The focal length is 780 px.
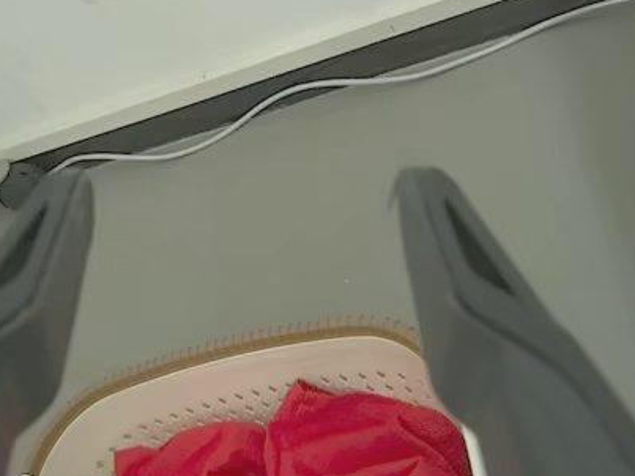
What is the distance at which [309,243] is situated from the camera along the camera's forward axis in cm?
63.6

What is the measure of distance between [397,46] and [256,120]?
0.151 metres

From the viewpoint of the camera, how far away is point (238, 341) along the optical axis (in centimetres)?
44.4

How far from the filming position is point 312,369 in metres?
0.454

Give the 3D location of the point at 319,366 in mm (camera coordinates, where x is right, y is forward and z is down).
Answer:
(0, 451, 70)

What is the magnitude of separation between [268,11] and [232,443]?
1.232ft

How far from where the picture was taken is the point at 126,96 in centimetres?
74.2

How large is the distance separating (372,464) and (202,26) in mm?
408

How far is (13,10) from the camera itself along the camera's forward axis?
25.66 inches

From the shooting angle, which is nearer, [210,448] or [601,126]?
[210,448]

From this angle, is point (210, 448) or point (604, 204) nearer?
point (210, 448)

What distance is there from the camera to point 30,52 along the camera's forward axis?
693mm

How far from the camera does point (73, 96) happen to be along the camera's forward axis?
0.739 metres

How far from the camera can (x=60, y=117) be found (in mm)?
760

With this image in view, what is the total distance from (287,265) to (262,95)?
187 millimetres

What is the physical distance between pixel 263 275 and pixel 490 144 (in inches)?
8.06

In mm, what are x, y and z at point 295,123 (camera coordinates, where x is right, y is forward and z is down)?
(-19, 717, -106)

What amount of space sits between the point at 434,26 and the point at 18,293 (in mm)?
632

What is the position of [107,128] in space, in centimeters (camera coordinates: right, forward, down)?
(-20.9, 75.9, -10.9)

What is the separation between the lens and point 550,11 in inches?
25.85
